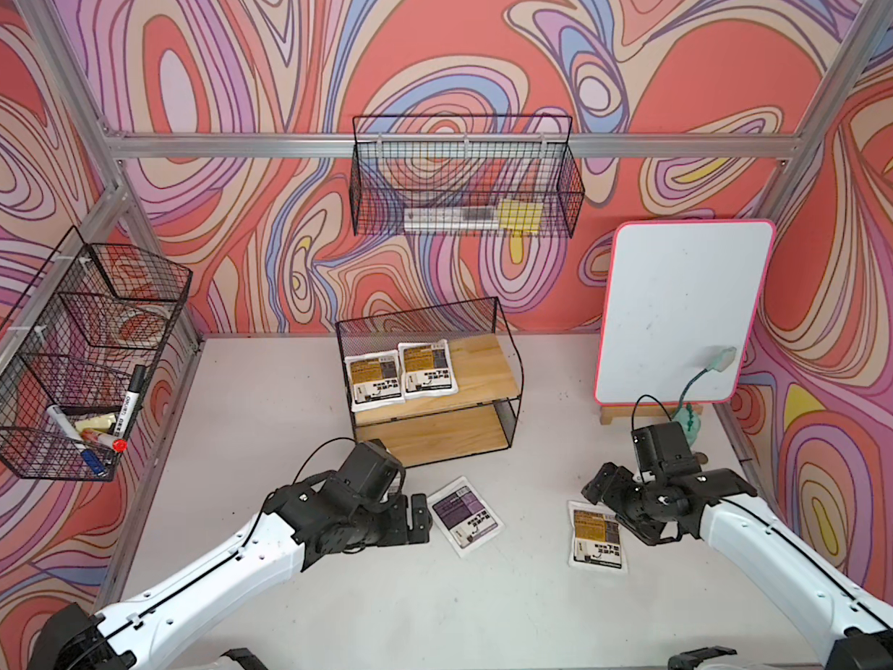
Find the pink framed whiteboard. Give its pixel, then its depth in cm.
(668, 307), 96.3 cm
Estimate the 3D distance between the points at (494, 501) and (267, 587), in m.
0.526
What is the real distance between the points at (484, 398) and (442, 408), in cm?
7.3
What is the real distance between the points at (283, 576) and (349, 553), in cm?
15.8
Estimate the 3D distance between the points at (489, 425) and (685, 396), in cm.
35.7
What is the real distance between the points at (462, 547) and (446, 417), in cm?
22.3
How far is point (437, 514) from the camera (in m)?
0.935
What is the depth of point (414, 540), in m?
0.713
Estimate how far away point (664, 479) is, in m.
0.662
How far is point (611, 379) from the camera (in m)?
1.016
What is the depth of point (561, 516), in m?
0.944
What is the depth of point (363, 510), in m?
0.656
